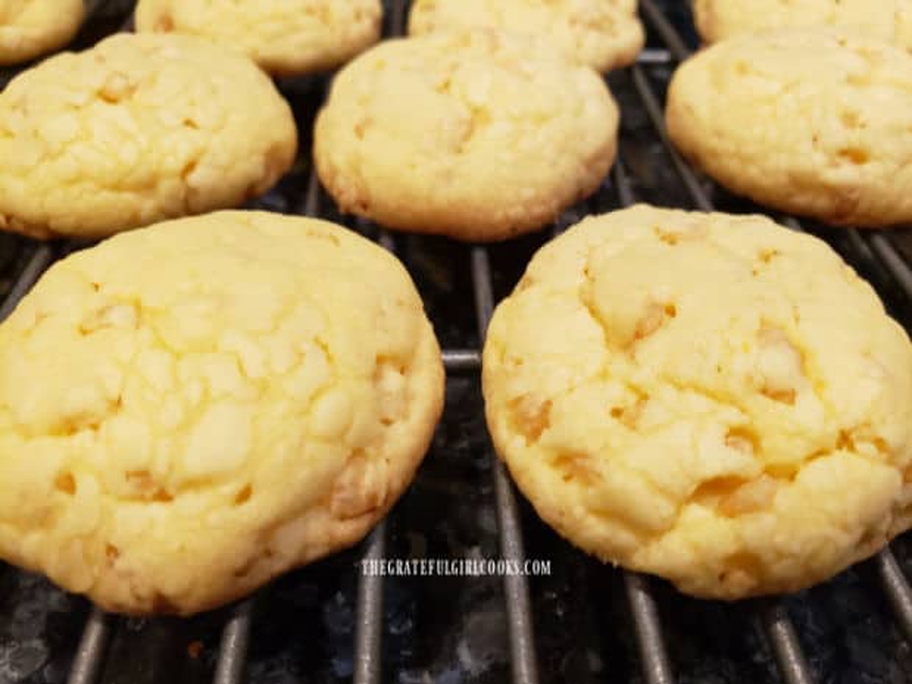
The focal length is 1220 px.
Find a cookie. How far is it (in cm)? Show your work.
Position in the image: (464, 136)
Edge pixels: (314, 139), (617, 130)
Size in pixels = √((617 − 314)² + (139 − 130)²) = 303 px
Physical size ≈ 6.0 cm
Depth = focal length × physical size / size in pixels = 1220 × 6.0 / 303 = 24.2 cm
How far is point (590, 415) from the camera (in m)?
0.195
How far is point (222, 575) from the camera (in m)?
0.186
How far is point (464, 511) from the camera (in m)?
0.225
